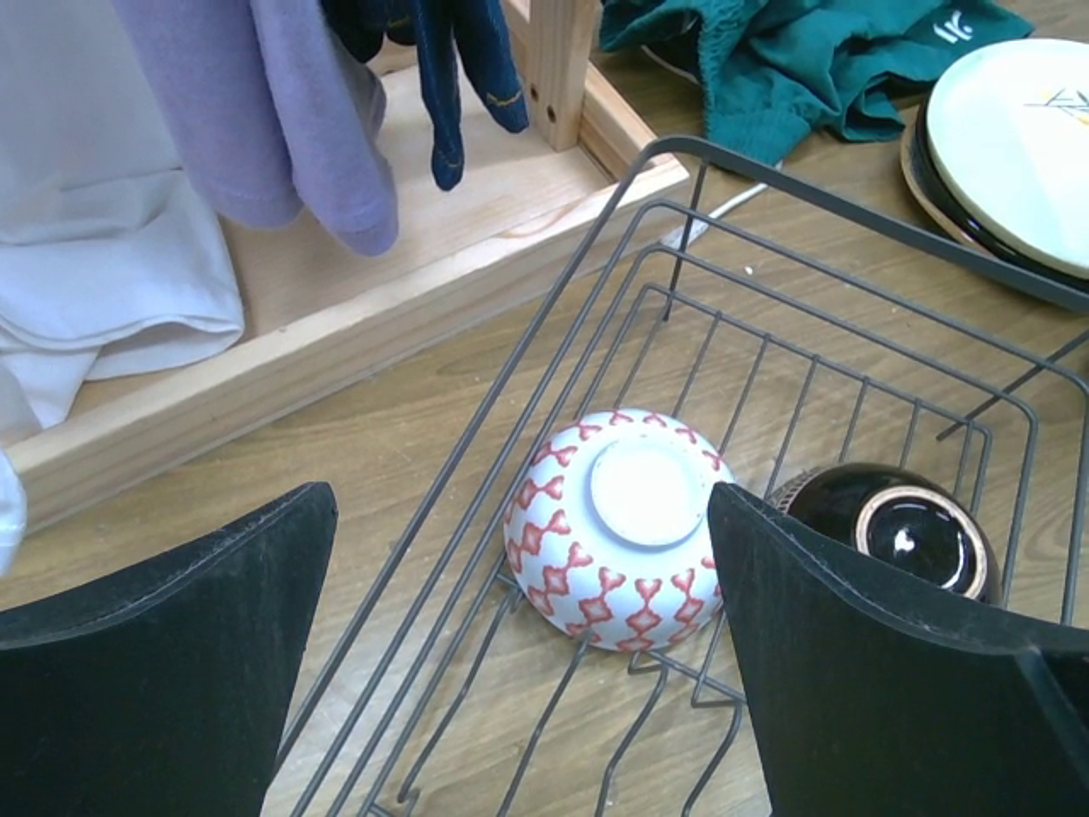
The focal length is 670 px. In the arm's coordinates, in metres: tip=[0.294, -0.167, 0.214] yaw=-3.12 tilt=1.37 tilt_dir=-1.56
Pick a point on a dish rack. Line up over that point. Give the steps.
Dish rack: pixel (448, 705)
Spot straight below the gripper: (512, 647)
Gap right in the image ≈ -0.029 m
Gap up in the image ≈ -0.026 m
Image right, in the arm's axes = (cos(yaw), sin(yaw)) = (cos(-3.12), sin(-3.12)) = (-1.000, -0.022)
Image up, in the arm's axes = (-sin(yaw), cos(yaw)) = (0.022, -1.000)
Move = gap right * image right + gap up * image up = -0.029 * (-1.000, -0.022) + (-0.026) * (0.022, -1.000) = (0.028, 0.027) m
New position = tip + move = (0.294, -0.167) + (0.028, 0.027) = (0.322, -0.140) m
Distance to move = sqrt(0.028^2 + 0.027^2) = 0.039 m
Already lined up (within 0.02 m)? 0.039 >= 0.02, so no
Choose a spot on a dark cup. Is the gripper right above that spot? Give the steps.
Dark cup: pixel (887, 511)
Spot straight below the gripper: (512, 647)
Gap right in the image ≈ 0.153 m
Gap up in the image ≈ 0.041 m
Image right, in the arm's axes = (cos(yaw), sin(yaw)) = (cos(-3.12), sin(-3.12)) = (-1.000, -0.022)
Image up, in the arm's axes = (-sin(yaw), cos(yaw)) = (0.022, -1.000)
Move = gap right * image right + gap up * image up = 0.153 * (-1.000, -0.022) + 0.041 * (0.022, -1.000) = (-0.152, -0.044) m
New position = tip + move = (0.294, -0.167) + (-0.152, -0.044) = (0.142, -0.211) m
Distance to move = sqrt((-0.152)^2 + (-0.044)^2) = 0.158 m
Lined up (within 0.02 m)? 0.158 >= 0.02, so no
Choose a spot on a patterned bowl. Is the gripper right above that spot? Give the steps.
Patterned bowl: pixel (606, 537)
Spot straight below the gripper: (512, 647)
Gap right in the image ≈ 0.038 m
Gap up in the image ≈ 0.032 m
Image right, in the arm's axes = (cos(yaw), sin(yaw)) = (cos(-3.12), sin(-3.12)) = (-1.000, -0.022)
Image up, in the arm's axes = (-sin(yaw), cos(yaw)) = (0.022, -1.000)
Move = gap right * image right + gap up * image up = 0.038 * (-1.000, -0.022) + 0.032 * (0.022, -1.000) = (-0.037, -0.033) m
New position = tip + move = (0.294, -0.167) + (-0.037, -0.033) = (0.257, -0.200) m
Distance to move = sqrt((-0.037)^2 + (-0.033)^2) = 0.050 m
Lined up (within 0.02 m)? 0.050 >= 0.02, so no
